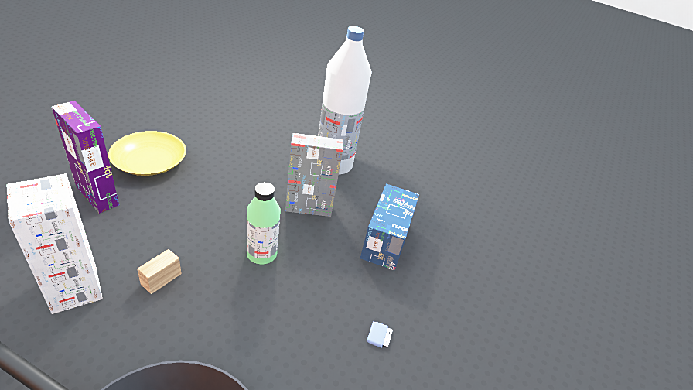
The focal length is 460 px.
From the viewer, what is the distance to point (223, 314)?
0.71 metres

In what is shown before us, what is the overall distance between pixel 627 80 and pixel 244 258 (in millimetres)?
1608

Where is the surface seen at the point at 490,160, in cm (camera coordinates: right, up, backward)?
(36.4, 8.7, -115.6)

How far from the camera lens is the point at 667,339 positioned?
0.81 metres

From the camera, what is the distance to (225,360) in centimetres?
66.1

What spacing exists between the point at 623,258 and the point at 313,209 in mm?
651

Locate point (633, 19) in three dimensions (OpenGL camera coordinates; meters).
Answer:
(1.456, 0.888, -2.324)

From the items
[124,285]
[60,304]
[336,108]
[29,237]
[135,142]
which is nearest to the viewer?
[29,237]

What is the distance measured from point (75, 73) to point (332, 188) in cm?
78.6

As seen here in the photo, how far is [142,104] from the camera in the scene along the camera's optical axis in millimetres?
1109

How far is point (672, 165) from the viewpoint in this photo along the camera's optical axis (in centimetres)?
127.6

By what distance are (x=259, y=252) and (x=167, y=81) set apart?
2.182 ft

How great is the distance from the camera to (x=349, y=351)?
0.70m

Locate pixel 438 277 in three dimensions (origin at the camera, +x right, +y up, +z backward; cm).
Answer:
(16.8, -15.1, -83.9)

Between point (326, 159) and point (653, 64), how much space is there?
1726 mm

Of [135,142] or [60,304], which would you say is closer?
[60,304]

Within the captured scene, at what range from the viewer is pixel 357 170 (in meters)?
1.04

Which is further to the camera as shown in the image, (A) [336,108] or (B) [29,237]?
(A) [336,108]

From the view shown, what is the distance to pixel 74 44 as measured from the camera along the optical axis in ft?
4.20

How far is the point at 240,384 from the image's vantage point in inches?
23.33

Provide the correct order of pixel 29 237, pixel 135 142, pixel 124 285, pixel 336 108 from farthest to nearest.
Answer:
pixel 135 142, pixel 336 108, pixel 124 285, pixel 29 237

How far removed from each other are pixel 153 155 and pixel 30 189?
388 mm
